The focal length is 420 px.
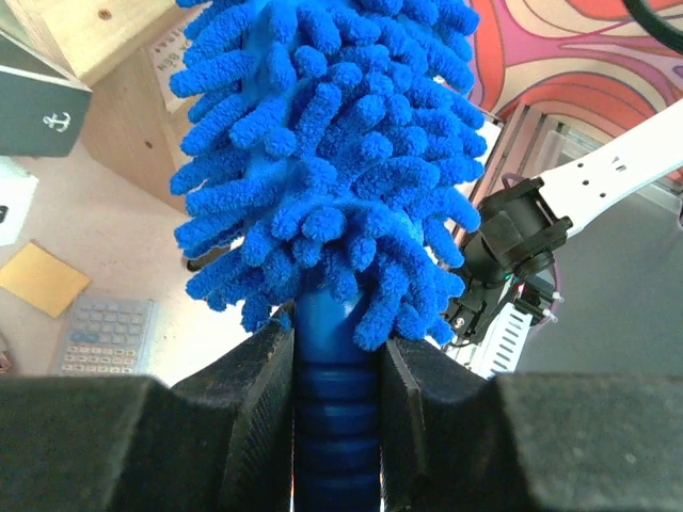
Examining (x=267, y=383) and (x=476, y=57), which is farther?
(x=476, y=57)

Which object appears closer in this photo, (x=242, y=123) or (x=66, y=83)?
(x=242, y=123)

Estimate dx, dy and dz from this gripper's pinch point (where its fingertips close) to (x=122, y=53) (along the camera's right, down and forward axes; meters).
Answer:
(-0.143, -0.151, 0.125)

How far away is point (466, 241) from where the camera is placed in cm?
51.4

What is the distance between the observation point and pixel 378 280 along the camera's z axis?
10.6 centimetres

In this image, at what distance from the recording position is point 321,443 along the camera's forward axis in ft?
0.344

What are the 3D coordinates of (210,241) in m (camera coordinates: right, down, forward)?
(-0.039, -0.004, 0.125)

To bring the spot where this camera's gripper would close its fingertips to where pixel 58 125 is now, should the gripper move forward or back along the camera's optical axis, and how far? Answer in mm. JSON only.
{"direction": "forward", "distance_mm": 61}

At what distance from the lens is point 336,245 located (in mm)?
106

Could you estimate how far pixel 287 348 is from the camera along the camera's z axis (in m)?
0.103

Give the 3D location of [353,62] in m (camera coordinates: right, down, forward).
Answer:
(0.003, -0.050, 0.109)

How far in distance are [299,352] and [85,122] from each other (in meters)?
0.435

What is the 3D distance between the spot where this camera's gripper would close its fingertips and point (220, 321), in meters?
0.335

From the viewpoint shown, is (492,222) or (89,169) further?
(89,169)

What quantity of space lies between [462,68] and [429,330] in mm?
77

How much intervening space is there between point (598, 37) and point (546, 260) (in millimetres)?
354

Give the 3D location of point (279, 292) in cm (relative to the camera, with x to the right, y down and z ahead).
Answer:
(-1.7, 1.0, 11.1)

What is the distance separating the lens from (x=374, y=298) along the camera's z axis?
0.106m

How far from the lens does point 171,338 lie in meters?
0.438

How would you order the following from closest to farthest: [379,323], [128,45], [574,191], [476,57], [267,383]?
1. [267,383]
2. [379,323]
3. [128,45]
4. [574,191]
5. [476,57]

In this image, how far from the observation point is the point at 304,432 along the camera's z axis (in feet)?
0.351

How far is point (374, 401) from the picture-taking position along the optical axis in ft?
0.359

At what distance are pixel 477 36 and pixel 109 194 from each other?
55.5 centimetres

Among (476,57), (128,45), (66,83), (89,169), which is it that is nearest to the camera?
(66,83)

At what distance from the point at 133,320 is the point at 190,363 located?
71 millimetres

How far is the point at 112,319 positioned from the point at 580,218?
46.1 centimetres

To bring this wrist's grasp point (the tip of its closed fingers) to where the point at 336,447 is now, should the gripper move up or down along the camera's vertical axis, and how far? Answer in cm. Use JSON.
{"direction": "down", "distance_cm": 3.0}
